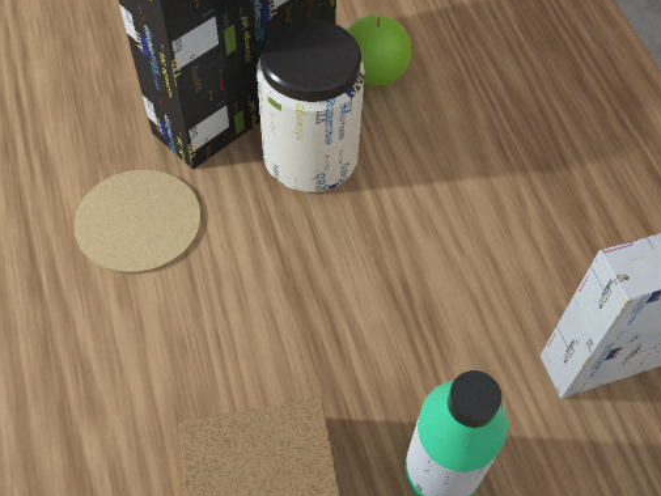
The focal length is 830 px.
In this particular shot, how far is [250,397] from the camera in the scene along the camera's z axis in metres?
0.616

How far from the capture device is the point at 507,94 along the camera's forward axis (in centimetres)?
78.0

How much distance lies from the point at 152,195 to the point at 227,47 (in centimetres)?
14.2

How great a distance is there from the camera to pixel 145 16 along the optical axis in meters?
0.597

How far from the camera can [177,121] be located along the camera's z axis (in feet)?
2.229

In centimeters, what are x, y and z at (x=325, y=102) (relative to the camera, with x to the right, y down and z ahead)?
(-0.4, -10.9, 62.0)

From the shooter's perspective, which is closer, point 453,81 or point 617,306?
point 617,306

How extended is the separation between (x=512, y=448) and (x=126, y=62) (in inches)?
19.45

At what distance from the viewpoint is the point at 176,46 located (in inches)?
23.84

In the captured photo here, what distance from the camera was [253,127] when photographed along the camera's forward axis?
75.1cm

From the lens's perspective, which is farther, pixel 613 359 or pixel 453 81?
pixel 453 81

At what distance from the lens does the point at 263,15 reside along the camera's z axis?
0.656 meters

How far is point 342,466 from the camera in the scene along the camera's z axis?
23.21 inches

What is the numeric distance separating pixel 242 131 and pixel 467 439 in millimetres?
375

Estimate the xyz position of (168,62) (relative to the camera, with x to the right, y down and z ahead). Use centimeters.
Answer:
(-11.9, -13.7, 61.9)

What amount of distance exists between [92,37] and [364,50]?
26.6 cm
